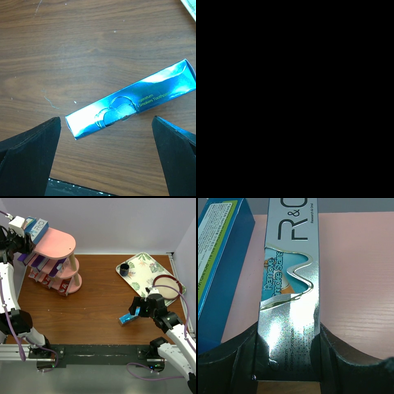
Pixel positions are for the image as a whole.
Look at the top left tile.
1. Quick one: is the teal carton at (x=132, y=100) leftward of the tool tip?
No
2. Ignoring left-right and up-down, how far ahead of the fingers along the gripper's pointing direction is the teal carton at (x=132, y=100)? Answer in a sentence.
Along the gripper's pointing direction, the teal carton at (x=132, y=100) lies ahead of the fingertips by 55 mm.
